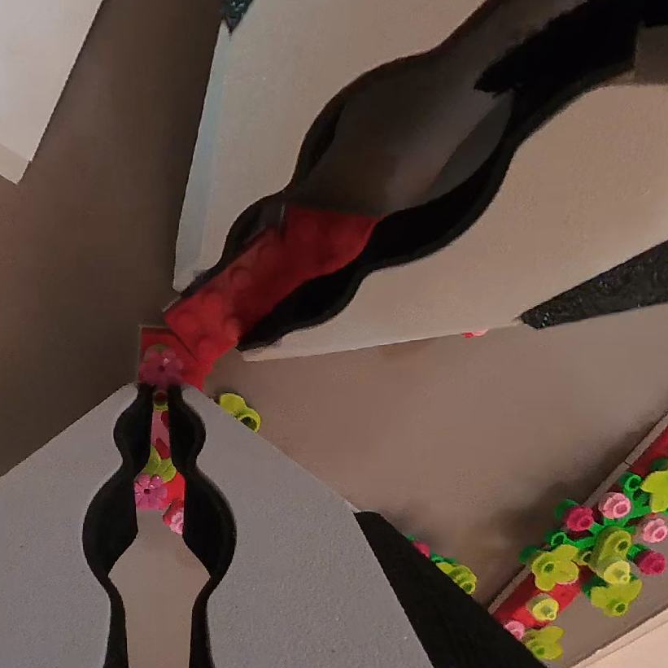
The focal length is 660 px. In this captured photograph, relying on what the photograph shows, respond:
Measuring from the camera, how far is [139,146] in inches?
5.95

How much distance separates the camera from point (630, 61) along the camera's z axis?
0.101m

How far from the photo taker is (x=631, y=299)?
11.7cm

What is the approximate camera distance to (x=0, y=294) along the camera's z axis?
5.81 inches

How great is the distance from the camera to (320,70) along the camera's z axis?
4.34 inches

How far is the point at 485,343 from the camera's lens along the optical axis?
0.195m

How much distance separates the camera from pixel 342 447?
7.47 inches

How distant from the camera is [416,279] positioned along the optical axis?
4.95 inches

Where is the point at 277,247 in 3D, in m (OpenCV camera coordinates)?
(-0.015, -0.018, 0.157)

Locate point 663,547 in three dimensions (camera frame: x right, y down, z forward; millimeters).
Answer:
(101, 72, 237)

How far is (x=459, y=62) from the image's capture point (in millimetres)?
171
